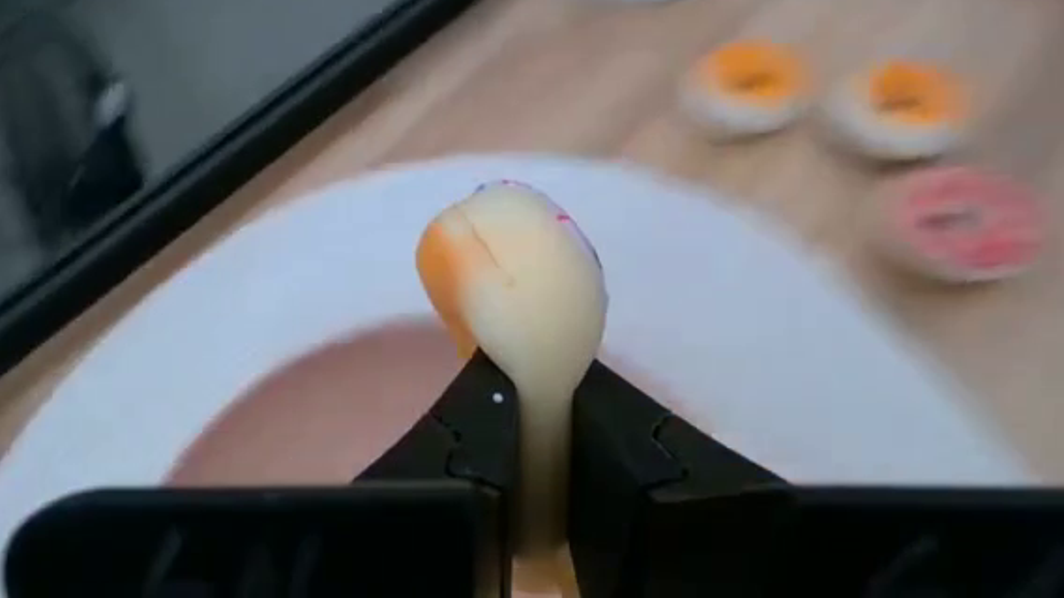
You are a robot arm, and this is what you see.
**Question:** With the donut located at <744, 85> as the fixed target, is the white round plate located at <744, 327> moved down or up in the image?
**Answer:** Up.

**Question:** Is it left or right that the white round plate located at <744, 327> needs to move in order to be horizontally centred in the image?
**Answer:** Left.

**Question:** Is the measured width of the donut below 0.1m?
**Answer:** Yes.

